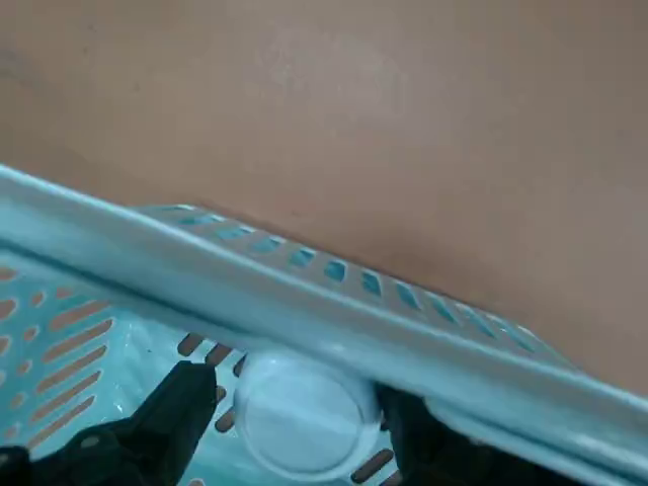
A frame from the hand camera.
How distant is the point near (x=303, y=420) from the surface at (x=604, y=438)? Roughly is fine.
3 inches

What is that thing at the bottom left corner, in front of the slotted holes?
A black gripper finger

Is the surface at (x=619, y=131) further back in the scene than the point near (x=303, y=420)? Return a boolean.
True

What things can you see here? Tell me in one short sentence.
I can see a light blue plastic basket with slotted holes, a round whitish translucent object, black gripper fingers and a plain brown surface.

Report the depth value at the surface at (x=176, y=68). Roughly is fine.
8 inches

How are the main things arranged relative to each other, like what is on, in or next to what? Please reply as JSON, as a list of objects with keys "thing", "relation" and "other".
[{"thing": "light blue basket", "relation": "on", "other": "brown surface"}, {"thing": "round whitish object", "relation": "between", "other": "black gripper fingers"}]

